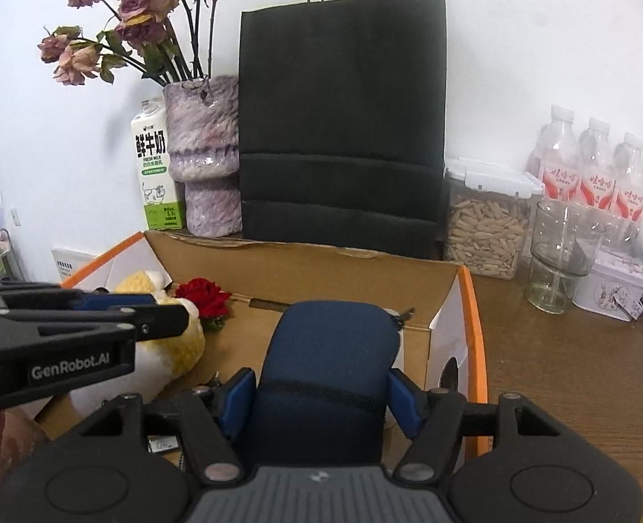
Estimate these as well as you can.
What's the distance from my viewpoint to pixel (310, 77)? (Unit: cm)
It's about 34.6 cm away.
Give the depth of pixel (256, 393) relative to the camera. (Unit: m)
It's about 0.129 m away.
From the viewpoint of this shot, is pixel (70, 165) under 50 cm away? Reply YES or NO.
NO
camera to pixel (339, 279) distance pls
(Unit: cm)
I'd estimate 29.2 cm.
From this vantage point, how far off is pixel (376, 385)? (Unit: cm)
It's 12.7 cm away.
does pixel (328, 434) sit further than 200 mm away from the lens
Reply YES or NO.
NO
